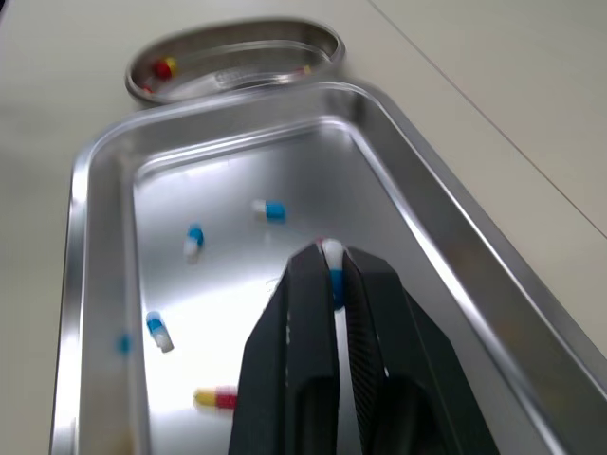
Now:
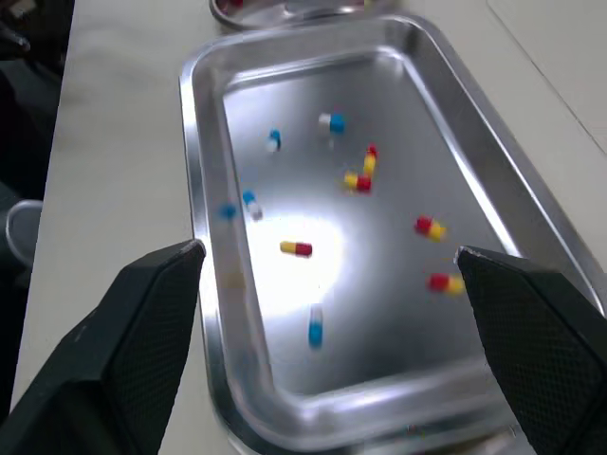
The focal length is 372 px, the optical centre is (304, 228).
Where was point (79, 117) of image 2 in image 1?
out of view
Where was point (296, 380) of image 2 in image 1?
out of view
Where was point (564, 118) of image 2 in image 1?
[545, 187]
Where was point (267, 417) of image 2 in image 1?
out of view
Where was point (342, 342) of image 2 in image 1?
out of view
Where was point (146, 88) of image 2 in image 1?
[40, 180]
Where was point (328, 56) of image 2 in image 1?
[263, 131]
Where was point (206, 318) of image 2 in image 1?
out of view
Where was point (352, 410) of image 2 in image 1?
out of view
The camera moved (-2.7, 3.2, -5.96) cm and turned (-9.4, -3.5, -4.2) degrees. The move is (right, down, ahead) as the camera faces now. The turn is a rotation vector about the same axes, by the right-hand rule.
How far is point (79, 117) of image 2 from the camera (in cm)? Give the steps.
Same point in image 1: out of view, so can't triangulate
Estimated depth ≈ 30.1 cm
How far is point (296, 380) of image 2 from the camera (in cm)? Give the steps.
Same point in image 1: out of view, so can't triangulate
Estimated depth ≈ 19.6 cm
